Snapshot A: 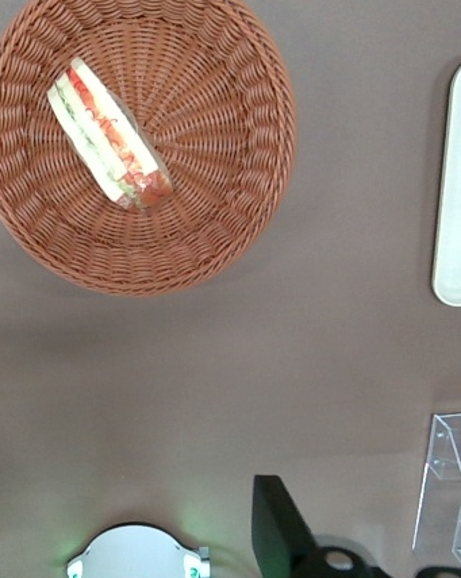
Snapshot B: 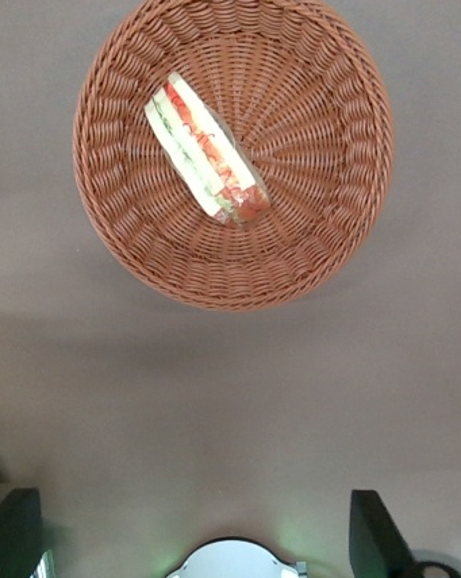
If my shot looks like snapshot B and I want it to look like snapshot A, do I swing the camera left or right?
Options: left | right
right
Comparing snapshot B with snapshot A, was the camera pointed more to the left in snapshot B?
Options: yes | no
yes
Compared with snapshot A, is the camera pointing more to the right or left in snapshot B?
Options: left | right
left
